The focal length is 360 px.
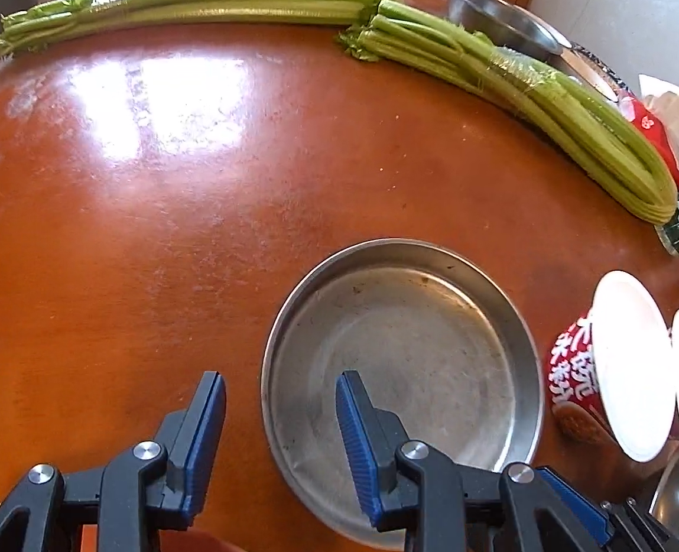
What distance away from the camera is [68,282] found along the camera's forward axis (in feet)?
0.461

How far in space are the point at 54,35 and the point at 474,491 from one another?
42.9 cm

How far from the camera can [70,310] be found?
135 millimetres

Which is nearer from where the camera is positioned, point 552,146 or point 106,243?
point 106,243

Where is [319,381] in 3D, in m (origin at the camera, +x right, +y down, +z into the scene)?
(-0.008, 0.046, 0.152)

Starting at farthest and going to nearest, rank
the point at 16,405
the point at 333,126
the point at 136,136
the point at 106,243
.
the point at 333,126
the point at 136,136
the point at 106,243
the point at 16,405

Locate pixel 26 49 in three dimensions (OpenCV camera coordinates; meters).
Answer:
(-0.291, -0.232, 0.199)

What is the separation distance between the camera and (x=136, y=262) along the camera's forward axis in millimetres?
155

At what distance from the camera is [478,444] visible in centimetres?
15.7

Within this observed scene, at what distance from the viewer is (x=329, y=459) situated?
0.138 m

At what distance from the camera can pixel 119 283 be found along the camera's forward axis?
0.148 m

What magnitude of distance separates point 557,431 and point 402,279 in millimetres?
136

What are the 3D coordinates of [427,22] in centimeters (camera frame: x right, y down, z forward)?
(8.9, -22.7, 26.3)

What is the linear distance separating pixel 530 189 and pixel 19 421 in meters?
0.361

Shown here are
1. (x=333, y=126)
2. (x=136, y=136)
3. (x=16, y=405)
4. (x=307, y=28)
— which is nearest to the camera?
(x=16, y=405)

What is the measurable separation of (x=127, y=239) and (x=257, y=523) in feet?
0.485

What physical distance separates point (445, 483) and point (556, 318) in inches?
7.37

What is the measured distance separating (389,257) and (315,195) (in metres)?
0.056

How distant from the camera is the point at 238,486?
0.126 metres

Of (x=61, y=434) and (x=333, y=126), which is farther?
(x=333, y=126)

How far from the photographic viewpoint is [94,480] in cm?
6.0

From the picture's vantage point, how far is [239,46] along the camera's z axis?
0.826 ft
